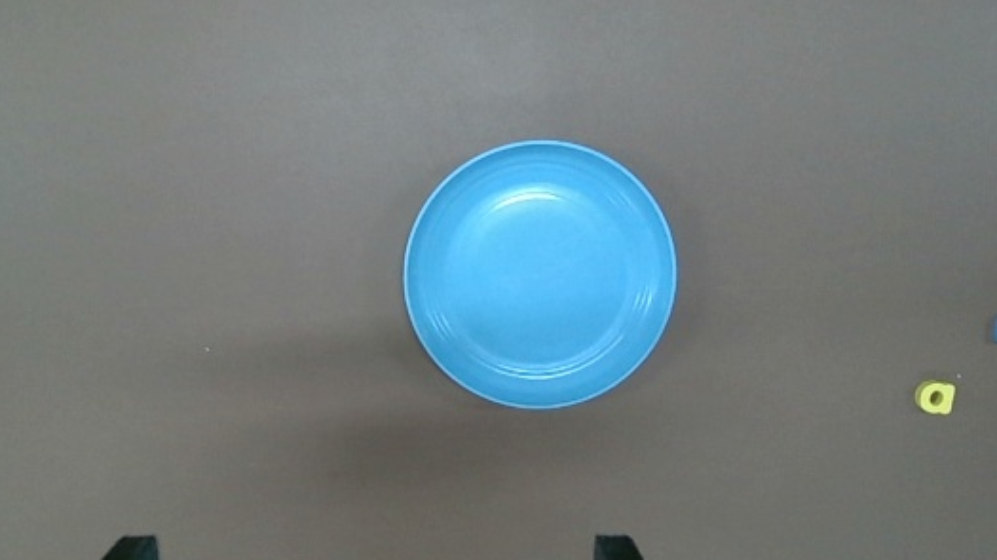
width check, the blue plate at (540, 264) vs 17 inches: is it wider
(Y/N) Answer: N
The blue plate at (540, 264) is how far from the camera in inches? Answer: 21.8 inches
